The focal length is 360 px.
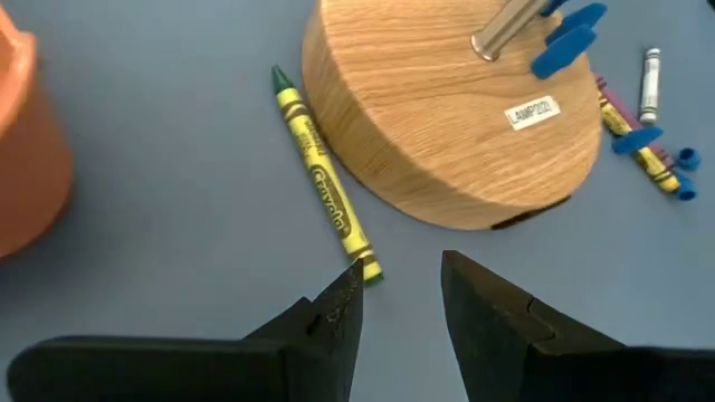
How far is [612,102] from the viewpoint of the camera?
0.749ft

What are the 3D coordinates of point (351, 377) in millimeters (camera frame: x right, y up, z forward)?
(-2, -38, 80)

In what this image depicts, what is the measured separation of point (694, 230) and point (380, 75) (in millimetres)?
236

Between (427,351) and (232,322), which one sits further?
(427,351)

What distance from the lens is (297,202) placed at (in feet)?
0.43

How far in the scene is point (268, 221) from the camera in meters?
0.12

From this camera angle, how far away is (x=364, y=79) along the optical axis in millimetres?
120

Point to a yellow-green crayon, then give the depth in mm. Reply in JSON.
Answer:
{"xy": [324, 191], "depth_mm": 131}

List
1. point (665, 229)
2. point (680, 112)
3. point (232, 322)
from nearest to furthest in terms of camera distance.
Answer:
point (232, 322)
point (665, 229)
point (680, 112)

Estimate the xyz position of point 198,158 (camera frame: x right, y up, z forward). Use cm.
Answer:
(-5.5, 1.6, 12.2)

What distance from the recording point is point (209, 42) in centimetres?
13.7

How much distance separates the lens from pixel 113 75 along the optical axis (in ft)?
0.39

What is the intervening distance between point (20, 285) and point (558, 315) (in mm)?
129

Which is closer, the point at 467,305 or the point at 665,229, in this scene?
the point at 467,305

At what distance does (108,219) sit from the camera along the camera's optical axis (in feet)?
0.35

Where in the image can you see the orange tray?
(22,156)

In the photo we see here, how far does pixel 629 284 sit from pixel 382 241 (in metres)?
0.14

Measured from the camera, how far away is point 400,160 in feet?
0.39

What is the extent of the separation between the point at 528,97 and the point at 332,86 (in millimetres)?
84
